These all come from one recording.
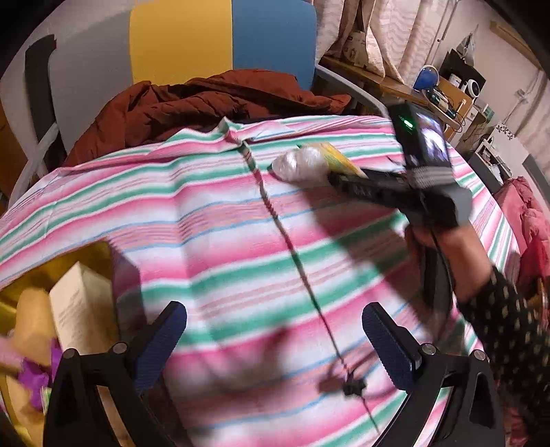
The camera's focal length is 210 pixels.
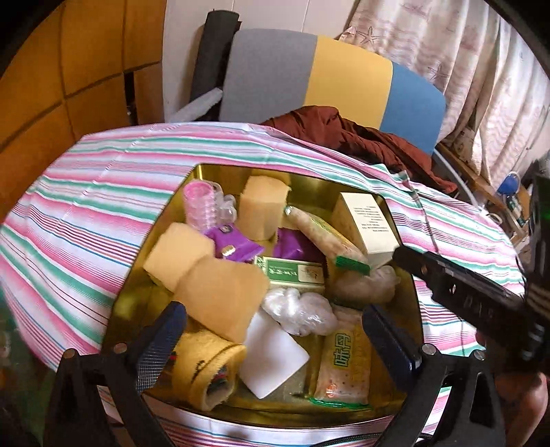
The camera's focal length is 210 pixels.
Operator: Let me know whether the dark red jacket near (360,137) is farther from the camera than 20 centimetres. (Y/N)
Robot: Y.
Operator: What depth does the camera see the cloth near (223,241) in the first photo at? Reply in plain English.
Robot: That's 20 centimetres.
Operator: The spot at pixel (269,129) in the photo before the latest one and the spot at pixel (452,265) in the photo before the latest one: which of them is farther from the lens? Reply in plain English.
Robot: The farther one is the spot at pixel (269,129) in the photo before the latest one.
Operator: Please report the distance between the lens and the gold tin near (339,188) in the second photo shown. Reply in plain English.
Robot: That's 28 centimetres.
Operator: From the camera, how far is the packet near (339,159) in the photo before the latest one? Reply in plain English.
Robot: About 27 centimetres.
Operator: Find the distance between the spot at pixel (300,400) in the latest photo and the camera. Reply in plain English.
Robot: Approximately 15 centimetres.
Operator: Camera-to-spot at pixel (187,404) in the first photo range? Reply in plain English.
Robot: 12 centimetres.
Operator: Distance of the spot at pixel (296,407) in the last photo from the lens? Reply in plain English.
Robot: The depth is 15 centimetres.
